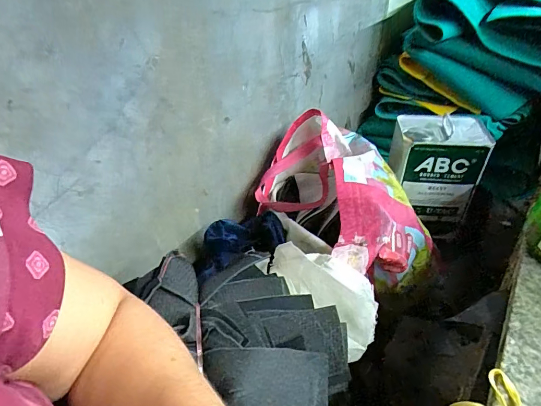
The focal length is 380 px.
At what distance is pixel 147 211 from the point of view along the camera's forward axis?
565 mm

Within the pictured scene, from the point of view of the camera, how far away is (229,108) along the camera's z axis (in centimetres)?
61.7

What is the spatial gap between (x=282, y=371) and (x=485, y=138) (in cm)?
55.5

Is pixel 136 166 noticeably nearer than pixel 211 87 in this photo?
Yes

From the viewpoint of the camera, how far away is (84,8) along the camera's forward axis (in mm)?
418

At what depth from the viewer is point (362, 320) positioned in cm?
42.6

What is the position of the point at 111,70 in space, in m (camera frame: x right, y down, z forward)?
(-0.195, -0.164, 0.464)

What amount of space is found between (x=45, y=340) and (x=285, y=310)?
25.3cm

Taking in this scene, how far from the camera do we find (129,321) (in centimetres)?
27.6

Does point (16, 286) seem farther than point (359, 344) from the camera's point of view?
No

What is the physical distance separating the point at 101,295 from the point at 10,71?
0.881ft

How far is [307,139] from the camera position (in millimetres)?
738

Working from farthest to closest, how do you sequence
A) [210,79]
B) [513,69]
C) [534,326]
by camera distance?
[513,69]
[210,79]
[534,326]

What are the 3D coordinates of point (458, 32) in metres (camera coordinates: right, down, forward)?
(0.390, -0.354, 0.779)

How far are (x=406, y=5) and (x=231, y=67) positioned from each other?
1.980 feet

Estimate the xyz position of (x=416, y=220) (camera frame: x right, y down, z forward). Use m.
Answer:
(0.218, 0.026, 0.564)

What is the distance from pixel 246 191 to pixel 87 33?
0.382m

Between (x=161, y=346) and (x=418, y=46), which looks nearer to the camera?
(x=161, y=346)

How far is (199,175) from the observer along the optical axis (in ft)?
2.099

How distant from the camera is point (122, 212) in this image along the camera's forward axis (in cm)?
53.3

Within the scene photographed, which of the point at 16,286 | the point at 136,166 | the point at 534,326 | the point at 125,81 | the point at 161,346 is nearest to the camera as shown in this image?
the point at 16,286

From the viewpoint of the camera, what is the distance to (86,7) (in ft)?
1.392

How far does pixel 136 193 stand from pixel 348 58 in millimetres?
549
